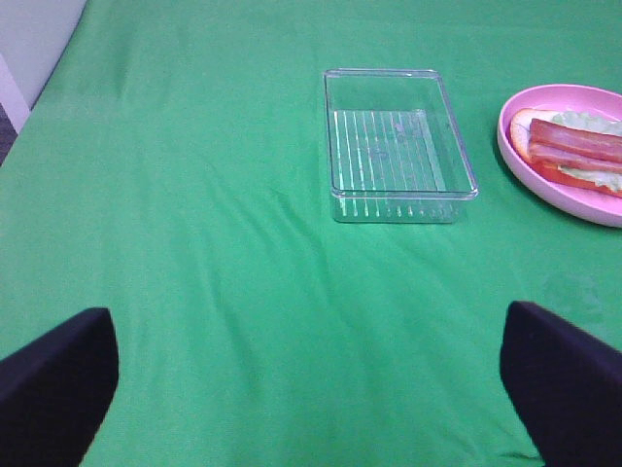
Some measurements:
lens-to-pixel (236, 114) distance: 22 inches.
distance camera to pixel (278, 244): 18 inches.
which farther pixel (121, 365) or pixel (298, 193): Pixel (298, 193).
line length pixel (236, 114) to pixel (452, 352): 14 inches.
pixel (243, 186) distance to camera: 19 inches.
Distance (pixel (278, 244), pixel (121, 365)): 6 inches.
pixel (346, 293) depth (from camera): 16 inches.
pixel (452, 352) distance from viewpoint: 15 inches.
